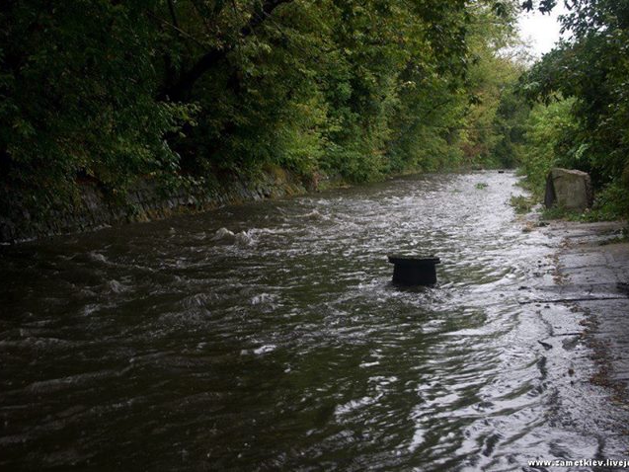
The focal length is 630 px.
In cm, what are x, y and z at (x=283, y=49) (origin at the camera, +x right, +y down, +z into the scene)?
(-84, -512, 1749)

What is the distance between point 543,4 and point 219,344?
624 cm

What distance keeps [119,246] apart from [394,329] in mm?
7228

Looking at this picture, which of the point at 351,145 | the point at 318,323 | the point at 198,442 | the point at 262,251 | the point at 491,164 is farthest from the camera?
the point at 491,164

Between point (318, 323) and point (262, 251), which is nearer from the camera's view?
point (318, 323)

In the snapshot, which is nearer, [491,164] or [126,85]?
[126,85]

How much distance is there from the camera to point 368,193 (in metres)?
26.2

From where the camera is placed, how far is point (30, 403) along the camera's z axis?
4.86 meters

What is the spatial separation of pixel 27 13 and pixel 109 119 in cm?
208

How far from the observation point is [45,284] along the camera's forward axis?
9016mm

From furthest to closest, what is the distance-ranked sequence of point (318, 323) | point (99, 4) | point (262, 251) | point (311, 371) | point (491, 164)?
point (491, 164), point (262, 251), point (99, 4), point (318, 323), point (311, 371)

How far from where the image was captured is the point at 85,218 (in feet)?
47.0

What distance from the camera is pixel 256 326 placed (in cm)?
694

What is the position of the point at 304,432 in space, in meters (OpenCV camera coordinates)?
(-0.07, 1.34, 4.31)

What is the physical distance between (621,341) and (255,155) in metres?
16.3

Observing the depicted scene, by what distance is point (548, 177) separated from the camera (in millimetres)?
16853

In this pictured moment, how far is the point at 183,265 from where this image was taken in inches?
416

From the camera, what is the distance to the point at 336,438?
422cm

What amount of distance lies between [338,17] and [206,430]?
9.88m

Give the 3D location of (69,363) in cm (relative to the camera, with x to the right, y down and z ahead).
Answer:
(-219, 114, 573)

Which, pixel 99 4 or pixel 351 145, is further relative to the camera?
pixel 351 145

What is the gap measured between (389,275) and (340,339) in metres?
3.30

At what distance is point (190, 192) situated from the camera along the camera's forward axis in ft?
60.2
